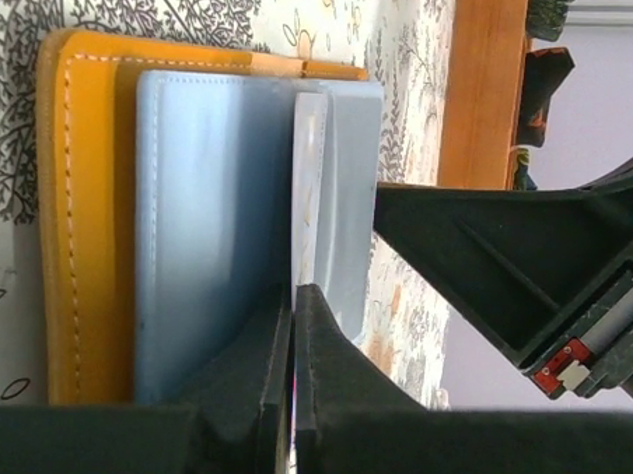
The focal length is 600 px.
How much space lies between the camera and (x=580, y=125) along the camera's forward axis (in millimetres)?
735

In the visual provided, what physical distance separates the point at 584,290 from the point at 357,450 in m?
0.19

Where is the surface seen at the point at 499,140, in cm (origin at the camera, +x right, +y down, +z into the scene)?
(12.9, -6.8, 42.5)

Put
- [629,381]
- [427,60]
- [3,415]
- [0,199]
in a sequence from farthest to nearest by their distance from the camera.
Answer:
1. [427,60]
2. [629,381]
3. [0,199]
4. [3,415]

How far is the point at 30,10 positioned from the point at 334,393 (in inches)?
2.59

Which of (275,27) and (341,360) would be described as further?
(275,27)

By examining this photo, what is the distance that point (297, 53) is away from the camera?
0.17 m

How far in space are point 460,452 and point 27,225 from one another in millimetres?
71

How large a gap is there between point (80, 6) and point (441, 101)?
1.169ft

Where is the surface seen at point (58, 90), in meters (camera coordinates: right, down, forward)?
(-0.033, -0.019, 0.076)

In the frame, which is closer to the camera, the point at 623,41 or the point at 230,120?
the point at 230,120

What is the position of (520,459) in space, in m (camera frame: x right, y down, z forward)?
(0.011, 0.012, 0.033)

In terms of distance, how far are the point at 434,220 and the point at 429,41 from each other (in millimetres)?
168

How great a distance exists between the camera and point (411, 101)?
321mm

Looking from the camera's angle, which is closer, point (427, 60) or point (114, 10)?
point (114, 10)

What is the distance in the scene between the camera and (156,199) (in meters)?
0.09

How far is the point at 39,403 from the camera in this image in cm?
9.1

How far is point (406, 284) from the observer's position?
1.254 feet

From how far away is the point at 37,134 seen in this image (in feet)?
0.26

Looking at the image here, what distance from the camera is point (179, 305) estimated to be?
0.10 metres

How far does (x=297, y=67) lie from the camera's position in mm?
166

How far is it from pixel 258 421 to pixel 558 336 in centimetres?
16.1

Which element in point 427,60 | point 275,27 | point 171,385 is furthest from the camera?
point 427,60
